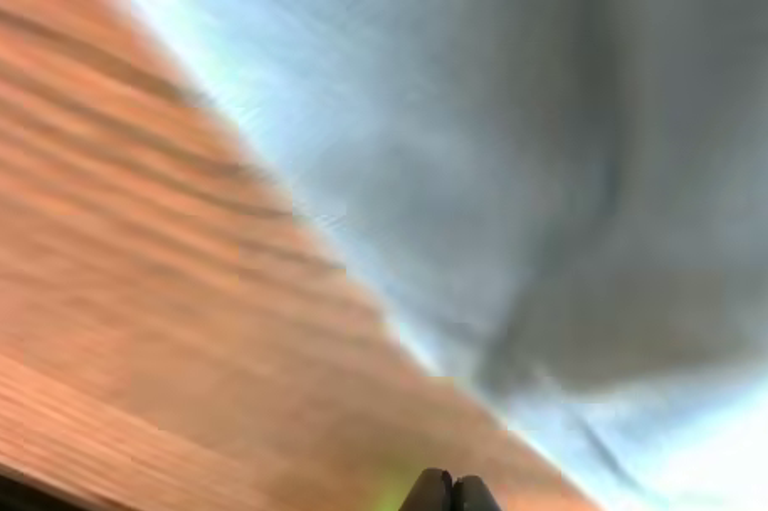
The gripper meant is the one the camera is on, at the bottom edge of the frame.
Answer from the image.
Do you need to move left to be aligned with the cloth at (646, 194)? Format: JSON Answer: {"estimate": false}
